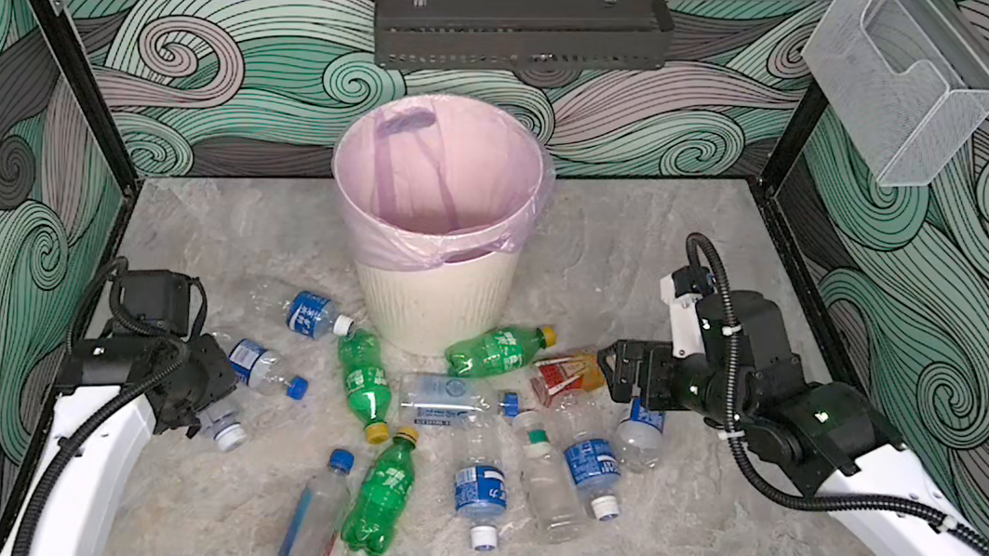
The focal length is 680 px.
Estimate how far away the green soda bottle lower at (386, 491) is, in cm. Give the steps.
Real size ≈ 16.4 cm
Edges: (355, 552), (416, 430)
Size in pixels = √((416 − 355)² + (552 − 430)²) = 136 px
Depth = focal length × real size / size in pixels = 680 × 16.4 / 136 = 82.0 cm
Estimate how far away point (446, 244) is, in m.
0.766
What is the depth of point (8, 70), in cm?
92.8
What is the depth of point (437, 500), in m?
0.864
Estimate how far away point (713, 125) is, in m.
1.192
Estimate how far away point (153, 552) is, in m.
0.831
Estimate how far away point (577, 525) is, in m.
0.817
